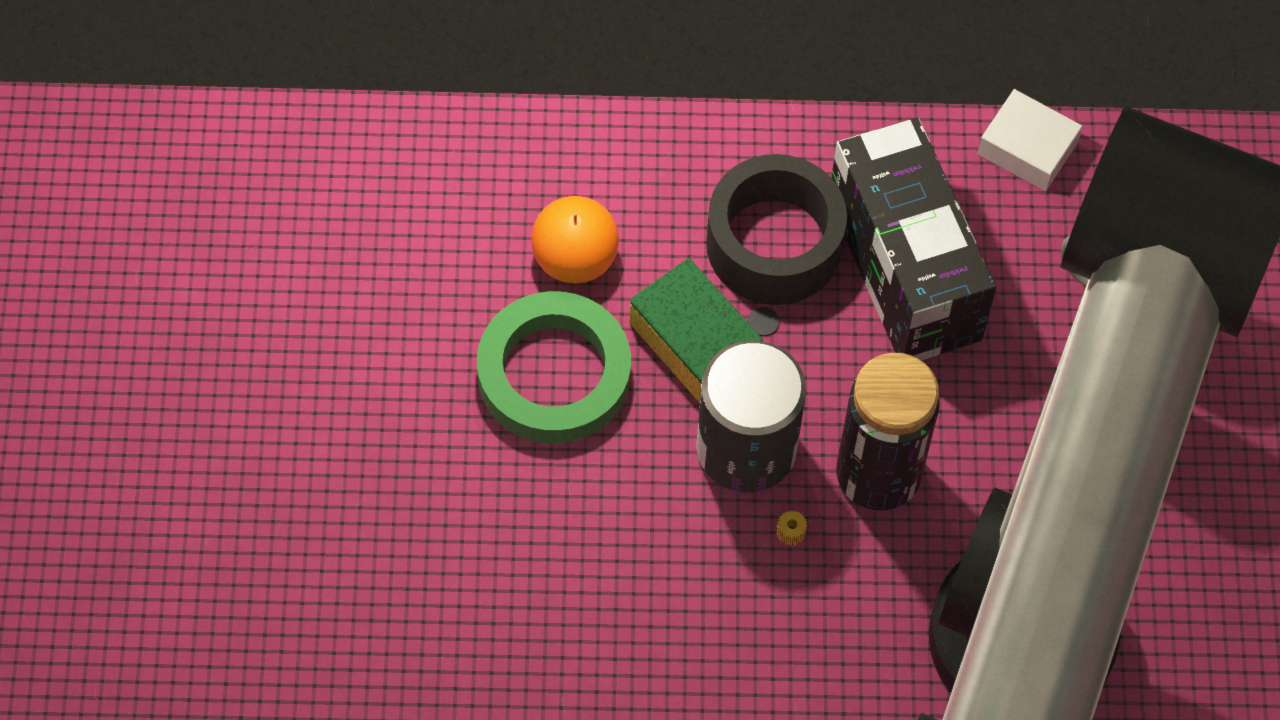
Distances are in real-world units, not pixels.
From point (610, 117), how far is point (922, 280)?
0.307 metres

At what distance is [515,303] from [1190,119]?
1.814ft

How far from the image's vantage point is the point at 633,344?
2.311 meters

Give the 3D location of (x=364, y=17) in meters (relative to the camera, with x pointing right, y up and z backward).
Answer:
(-0.293, 0.364, -3.281)

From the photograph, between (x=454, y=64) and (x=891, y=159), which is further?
(x=454, y=64)

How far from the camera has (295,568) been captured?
222.8 centimetres

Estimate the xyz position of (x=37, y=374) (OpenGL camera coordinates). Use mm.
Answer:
(-448, -11, -2291)

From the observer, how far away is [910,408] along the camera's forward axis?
213.1 cm

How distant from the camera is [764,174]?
2.328 metres

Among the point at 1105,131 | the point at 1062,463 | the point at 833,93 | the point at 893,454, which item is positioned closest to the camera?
the point at 1062,463

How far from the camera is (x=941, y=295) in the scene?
223.3 cm

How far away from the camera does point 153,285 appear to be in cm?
232.5

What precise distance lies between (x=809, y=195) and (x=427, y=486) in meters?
0.367

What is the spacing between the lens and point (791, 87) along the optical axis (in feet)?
10.676

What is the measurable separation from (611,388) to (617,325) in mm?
52

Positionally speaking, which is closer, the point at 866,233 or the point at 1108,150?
the point at 1108,150

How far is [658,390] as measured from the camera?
229.5 cm
